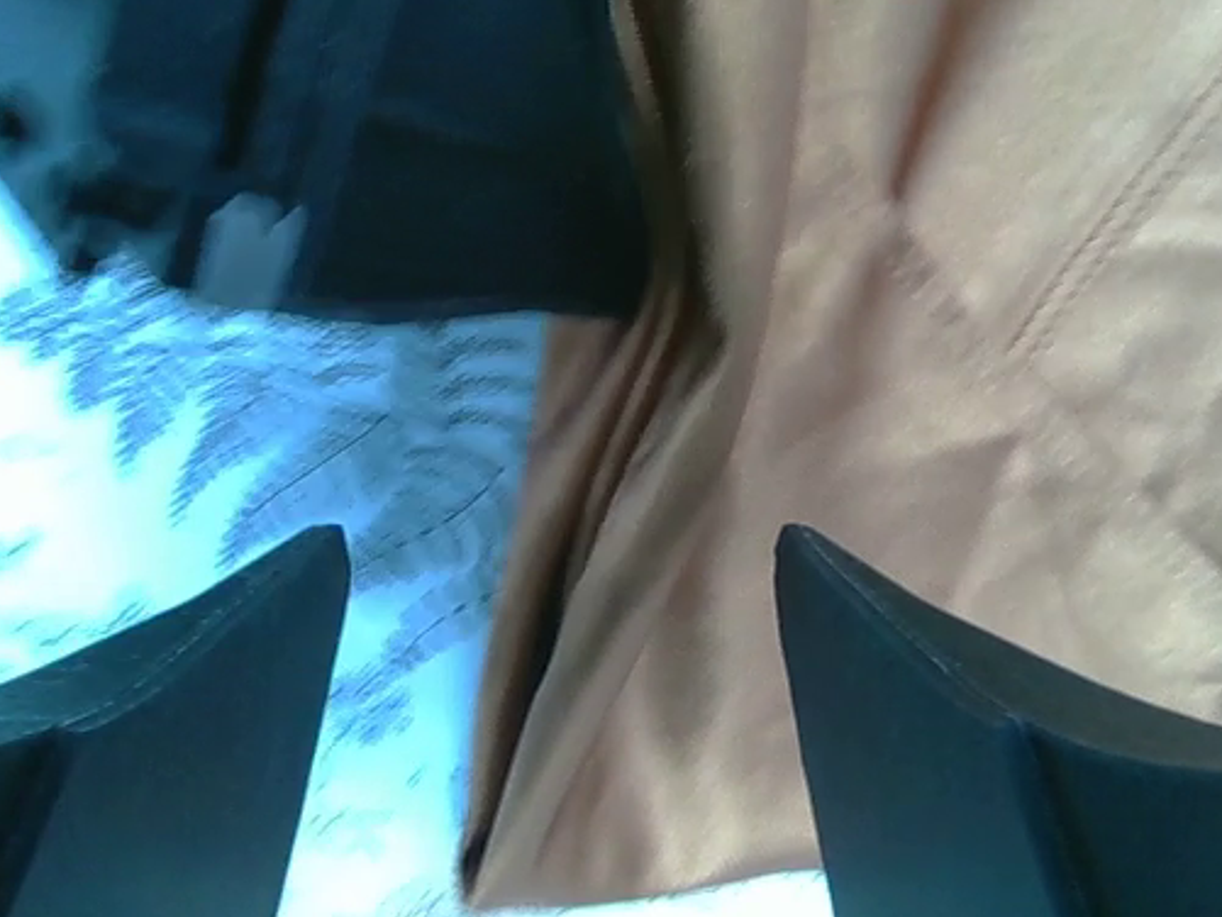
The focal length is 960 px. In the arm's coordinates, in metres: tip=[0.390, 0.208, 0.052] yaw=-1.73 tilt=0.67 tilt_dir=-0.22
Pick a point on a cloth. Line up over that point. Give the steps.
Cloth: at (32, 462)
Going straight down, the gripper lands at: (552, 502)
Offset right in the picture: about -0.098 m
Offset up in the picture: about 0.006 m
Picture right, in the arm's axes = (cos(yaw), sin(yaw)) = (cos(-1.73), sin(-1.73)) = (-0.159, -0.987)
Picture up, in the arm's axes = (-sin(yaw), cos(yaw)) = (0.987, -0.159)
Move = offset right * picture right + offset up * picture up = -0.098 * (-0.159, -0.987) + 0.006 * (0.987, -0.159) = (0.022, 0.096) m
Goal = tip + move = (0.390, 0.208) + (0.022, 0.096) = (0.412, 0.304) m
Length of the move = sqrt(0.022^2 + 0.096^2) = 0.098 m
Lined up to begin with (within 0.02 m)? 0.098 >= 0.02, so no
